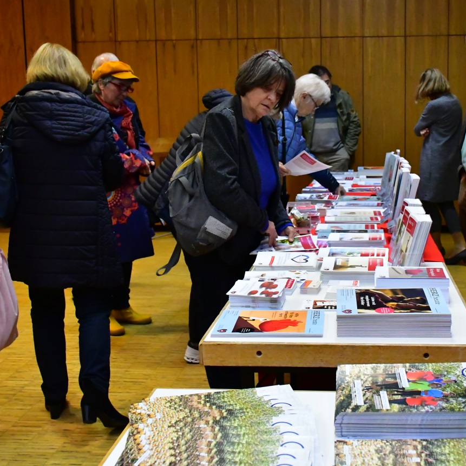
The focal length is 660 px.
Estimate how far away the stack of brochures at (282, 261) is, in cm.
230.9
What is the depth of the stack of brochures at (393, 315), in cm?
164.9
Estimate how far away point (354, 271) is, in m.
2.182
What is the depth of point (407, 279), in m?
2.020
